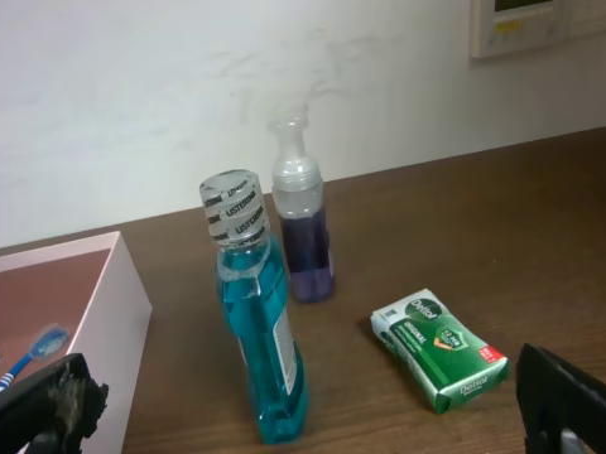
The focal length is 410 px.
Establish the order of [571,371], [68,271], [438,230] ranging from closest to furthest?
[571,371]
[68,271]
[438,230]

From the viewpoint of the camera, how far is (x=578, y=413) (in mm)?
72

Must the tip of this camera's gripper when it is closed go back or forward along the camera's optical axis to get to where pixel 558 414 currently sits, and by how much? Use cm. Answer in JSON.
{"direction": "back", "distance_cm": 1.7}

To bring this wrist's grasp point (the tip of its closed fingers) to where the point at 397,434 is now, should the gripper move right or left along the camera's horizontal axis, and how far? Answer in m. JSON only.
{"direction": "right", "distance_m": 0.064}

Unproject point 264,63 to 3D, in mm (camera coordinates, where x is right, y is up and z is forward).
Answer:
(-51, 217, 540)

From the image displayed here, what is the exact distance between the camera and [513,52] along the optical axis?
0.565 m

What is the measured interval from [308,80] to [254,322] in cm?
42.3

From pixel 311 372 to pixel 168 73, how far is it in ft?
1.393

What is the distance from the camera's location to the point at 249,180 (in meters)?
0.201

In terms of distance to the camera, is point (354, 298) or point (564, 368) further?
point (354, 298)

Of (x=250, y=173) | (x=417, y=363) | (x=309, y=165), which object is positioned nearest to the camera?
(x=250, y=173)

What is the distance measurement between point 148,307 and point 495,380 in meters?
0.314

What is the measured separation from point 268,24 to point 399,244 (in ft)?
1.055

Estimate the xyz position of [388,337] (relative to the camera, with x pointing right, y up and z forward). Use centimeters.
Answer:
(6.3, -8.2, 30.5)

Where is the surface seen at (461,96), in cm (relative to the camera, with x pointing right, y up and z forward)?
(22.5, 18.6, 58.9)

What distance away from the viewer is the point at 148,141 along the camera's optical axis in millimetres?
572

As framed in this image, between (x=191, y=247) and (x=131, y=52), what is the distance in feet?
0.864

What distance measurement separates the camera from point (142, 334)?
368 millimetres

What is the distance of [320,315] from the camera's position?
0.371 m

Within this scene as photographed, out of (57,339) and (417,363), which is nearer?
(417,363)

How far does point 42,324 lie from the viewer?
0.399 metres

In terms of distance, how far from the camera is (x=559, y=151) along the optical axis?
60.4 centimetres

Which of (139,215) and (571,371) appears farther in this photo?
(139,215)

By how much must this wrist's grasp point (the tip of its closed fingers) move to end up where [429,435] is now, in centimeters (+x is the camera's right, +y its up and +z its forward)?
(8.4, -9.7, 16.5)

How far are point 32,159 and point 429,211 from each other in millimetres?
549

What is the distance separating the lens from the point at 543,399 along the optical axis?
8.3 cm

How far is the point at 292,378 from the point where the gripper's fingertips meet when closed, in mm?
170
